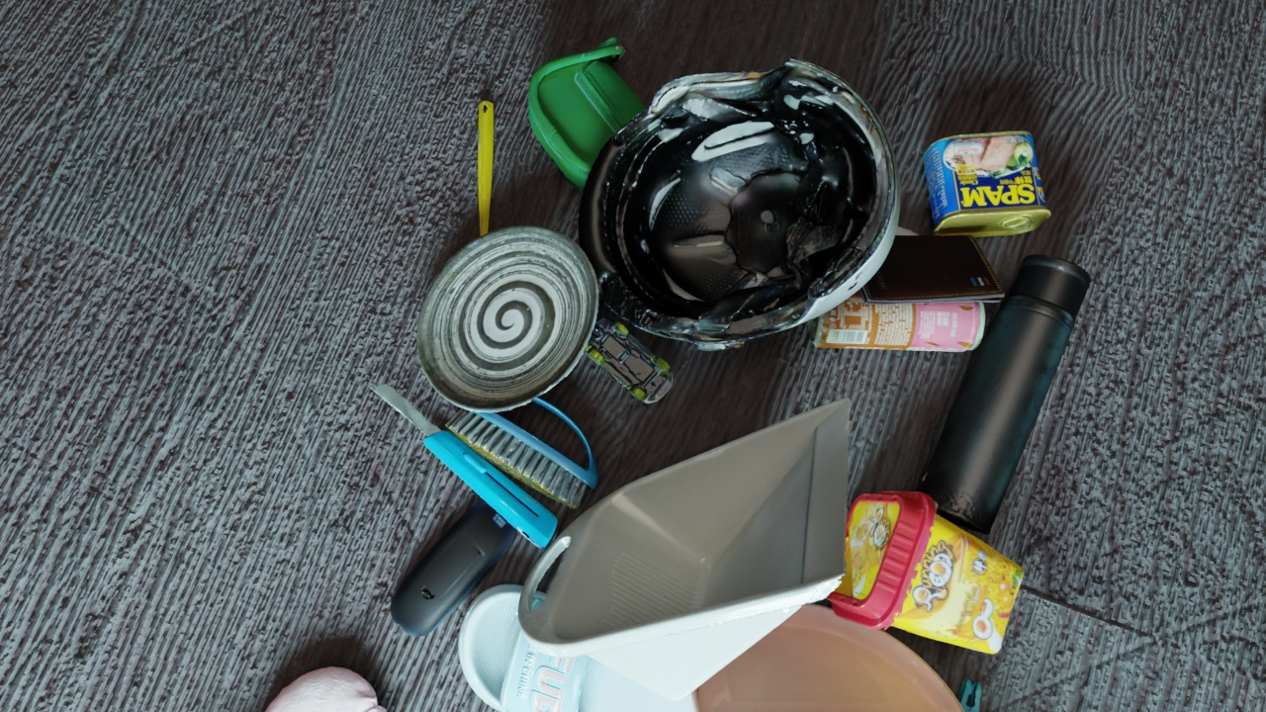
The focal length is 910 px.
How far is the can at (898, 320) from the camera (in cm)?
82.4
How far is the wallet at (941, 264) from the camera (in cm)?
81.8
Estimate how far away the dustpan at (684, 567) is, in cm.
69.8
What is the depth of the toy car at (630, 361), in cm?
82.6
